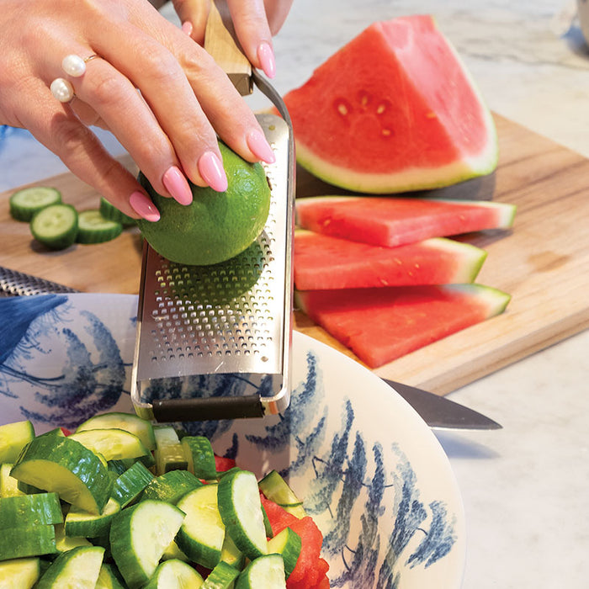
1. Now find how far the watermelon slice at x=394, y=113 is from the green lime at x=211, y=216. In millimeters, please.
325 mm
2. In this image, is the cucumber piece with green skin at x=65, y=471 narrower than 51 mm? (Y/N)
Y
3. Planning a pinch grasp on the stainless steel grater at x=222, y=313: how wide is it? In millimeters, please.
77 mm
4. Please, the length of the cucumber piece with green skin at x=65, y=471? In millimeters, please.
41 mm
